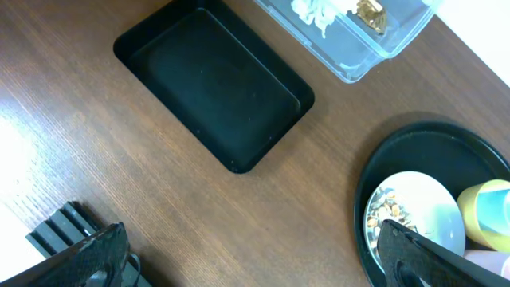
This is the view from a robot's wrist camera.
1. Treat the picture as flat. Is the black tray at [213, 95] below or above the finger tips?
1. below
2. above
2. above
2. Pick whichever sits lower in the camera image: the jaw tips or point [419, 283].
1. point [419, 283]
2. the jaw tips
1. point [419, 283]
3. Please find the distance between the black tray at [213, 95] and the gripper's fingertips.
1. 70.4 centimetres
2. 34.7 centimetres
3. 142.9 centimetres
2. 34.7 centimetres
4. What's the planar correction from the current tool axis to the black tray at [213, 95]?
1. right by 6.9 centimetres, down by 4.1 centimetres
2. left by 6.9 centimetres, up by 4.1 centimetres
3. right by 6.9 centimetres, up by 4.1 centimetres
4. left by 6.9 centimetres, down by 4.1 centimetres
4. left by 6.9 centimetres, down by 4.1 centimetres
